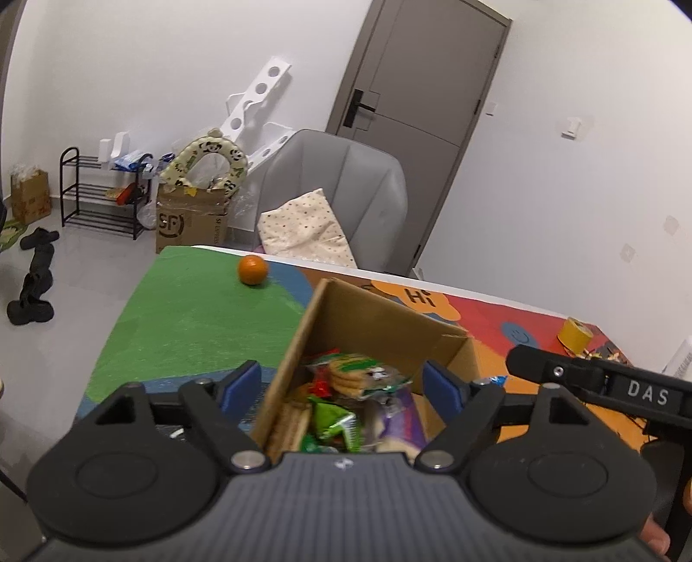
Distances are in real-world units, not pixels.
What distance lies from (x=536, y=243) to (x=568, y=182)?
0.309 metres

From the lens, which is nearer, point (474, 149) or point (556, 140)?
point (556, 140)

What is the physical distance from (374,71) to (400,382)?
1.845 metres

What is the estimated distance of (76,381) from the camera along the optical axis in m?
0.853

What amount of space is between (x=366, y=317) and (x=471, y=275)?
150.6 centimetres

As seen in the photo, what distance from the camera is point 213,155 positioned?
1.413 m

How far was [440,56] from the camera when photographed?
150.9 centimetres

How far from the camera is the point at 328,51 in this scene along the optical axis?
144.5 centimetres

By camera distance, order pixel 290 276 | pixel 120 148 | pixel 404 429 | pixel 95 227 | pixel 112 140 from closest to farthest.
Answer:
pixel 404 429, pixel 290 276, pixel 112 140, pixel 120 148, pixel 95 227

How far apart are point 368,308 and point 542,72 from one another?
1754 millimetres

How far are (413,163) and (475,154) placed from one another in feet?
1.329

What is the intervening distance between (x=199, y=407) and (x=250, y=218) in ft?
6.142

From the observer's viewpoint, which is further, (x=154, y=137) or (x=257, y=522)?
(x=154, y=137)

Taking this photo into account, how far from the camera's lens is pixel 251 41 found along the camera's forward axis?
1.337m

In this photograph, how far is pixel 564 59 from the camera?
3.234 ft

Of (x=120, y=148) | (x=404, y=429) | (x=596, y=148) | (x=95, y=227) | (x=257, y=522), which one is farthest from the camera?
(x=95, y=227)

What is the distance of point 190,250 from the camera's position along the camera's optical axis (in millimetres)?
458

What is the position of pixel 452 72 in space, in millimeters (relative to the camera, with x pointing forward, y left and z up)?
(1569, -670, 1331)

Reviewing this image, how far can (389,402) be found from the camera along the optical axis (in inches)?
9.89

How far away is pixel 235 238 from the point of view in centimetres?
186.6

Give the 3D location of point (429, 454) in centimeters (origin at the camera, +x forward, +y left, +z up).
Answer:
(6.2, -1.9, -3.6)

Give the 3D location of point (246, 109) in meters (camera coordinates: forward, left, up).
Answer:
(1.467, 0.510, 0.956)

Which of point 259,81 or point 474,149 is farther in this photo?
point 474,149
